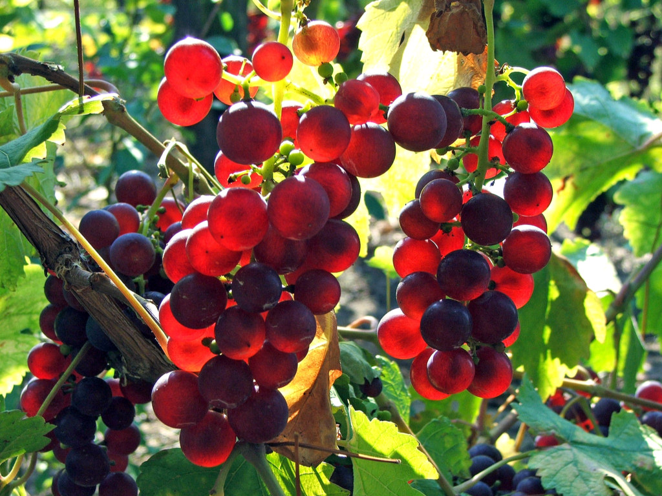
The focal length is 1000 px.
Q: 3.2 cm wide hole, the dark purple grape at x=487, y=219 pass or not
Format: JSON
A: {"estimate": true}
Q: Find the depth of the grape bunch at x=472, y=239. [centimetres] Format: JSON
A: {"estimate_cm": 29}
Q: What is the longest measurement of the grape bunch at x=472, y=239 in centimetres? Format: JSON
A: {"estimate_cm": 10}
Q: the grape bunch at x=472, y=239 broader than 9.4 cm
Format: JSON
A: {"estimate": false}
